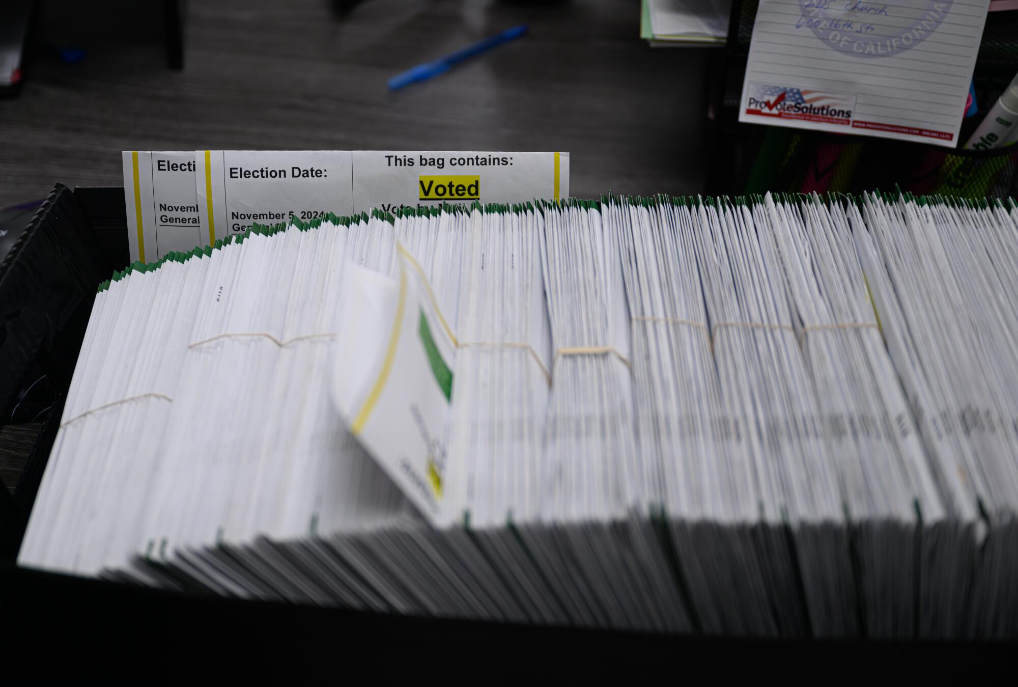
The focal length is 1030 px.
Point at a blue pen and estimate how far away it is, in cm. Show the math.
Position in the image: (453, 58)
Opposite edges: (389, 86), (525, 28)
Size in the image = √((525 − 389)² + (86 − 28)²) = 148 px
Real size ≈ 13.5 cm
Distance = focal length × real size / size in the image = 1030 × 13.5 / 148 = 94.0 cm
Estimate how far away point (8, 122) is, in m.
0.83
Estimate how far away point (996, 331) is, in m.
0.34
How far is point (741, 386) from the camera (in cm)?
32.8
